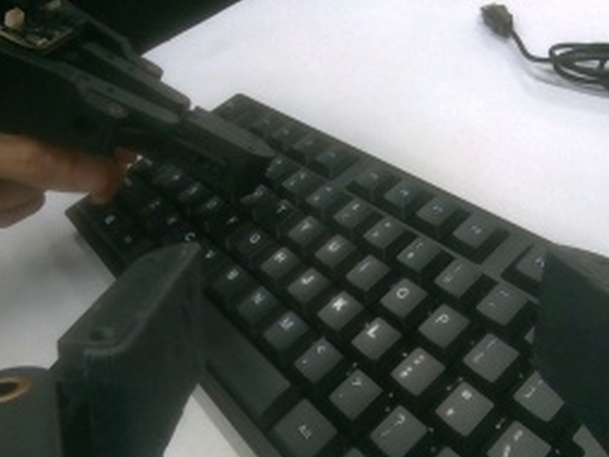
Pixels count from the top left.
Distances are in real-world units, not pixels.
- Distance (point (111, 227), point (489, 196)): 188mm
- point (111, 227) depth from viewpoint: 270mm
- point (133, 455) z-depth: 70mm
